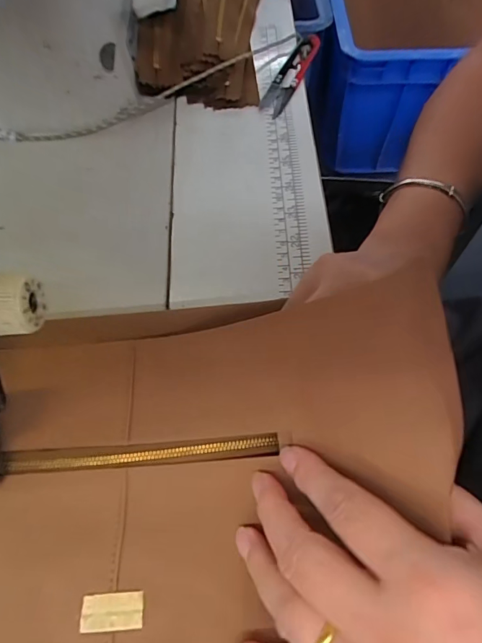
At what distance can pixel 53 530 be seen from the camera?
0.737 feet

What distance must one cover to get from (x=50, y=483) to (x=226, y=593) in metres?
0.10

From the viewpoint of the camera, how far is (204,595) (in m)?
0.21

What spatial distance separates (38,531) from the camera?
8.85 inches

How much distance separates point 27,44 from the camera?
292 mm

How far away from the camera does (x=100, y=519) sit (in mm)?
225

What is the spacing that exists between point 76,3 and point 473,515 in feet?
1.19

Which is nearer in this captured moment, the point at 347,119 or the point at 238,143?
the point at 238,143

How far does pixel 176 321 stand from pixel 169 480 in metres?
0.09

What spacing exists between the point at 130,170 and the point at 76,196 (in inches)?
1.75

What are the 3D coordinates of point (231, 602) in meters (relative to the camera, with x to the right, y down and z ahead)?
(-0.004, 0.133, 0.210)

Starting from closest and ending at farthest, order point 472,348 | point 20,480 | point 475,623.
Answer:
point 475,623 < point 20,480 < point 472,348

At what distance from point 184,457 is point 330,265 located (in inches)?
5.16

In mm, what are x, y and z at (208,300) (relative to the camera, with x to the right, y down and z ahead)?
(-20, -14, 283)

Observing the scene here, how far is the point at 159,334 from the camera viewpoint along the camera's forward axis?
26.7 cm

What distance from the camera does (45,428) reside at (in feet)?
0.80

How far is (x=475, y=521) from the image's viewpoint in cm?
18.1

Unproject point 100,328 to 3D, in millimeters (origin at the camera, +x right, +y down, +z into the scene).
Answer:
(-85, 4, 270)

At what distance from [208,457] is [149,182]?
20.6cm

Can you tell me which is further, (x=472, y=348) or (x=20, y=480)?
(x=472, y=348)

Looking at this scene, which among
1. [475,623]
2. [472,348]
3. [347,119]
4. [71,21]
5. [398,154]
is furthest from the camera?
[398,154]

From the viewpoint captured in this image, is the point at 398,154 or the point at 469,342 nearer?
the point at 469,342

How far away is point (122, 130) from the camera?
351 mm
